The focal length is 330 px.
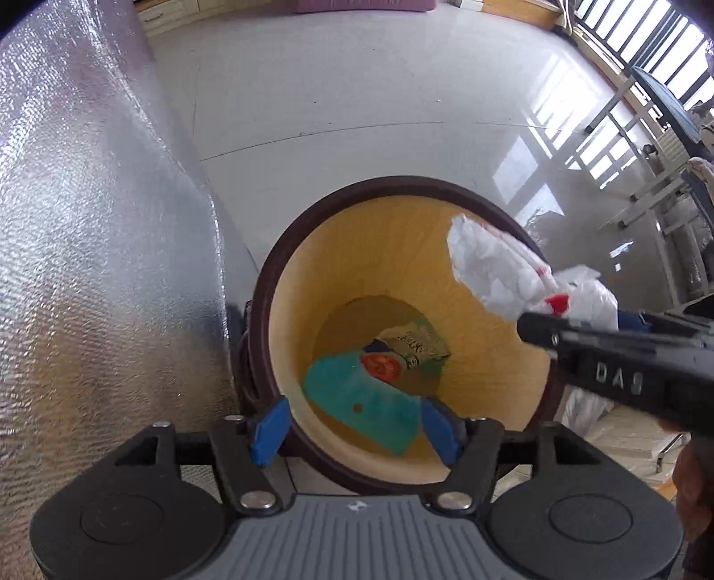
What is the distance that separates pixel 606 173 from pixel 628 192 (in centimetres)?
13.5

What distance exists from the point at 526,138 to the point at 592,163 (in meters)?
0.33

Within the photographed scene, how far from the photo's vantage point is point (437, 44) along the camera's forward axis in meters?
1.05

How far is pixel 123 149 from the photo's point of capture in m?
0.19

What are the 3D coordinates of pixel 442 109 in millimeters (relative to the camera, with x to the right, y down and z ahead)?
(291, -731, 934)

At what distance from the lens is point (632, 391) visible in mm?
101

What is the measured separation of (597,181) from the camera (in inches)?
37.28

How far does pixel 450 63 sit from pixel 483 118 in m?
0.37

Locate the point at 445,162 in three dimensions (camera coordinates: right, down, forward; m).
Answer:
(0.262, -0.476, 0.877)

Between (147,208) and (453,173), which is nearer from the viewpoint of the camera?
(147,208)

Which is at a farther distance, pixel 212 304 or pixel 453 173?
pixel 453 173

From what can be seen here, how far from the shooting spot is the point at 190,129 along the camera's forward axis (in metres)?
0.84

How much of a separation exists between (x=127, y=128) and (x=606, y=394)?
0.36 m

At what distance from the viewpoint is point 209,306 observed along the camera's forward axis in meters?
0.33

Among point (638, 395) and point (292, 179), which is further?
point (292, 179)

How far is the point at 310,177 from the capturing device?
2.712 feet

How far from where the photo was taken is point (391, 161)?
2.820 feet

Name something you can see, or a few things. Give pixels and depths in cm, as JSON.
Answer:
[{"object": "silver foil panel", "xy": [89, 222], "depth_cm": 14.8}, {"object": "bin", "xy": [285, 285], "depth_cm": 23.5}]
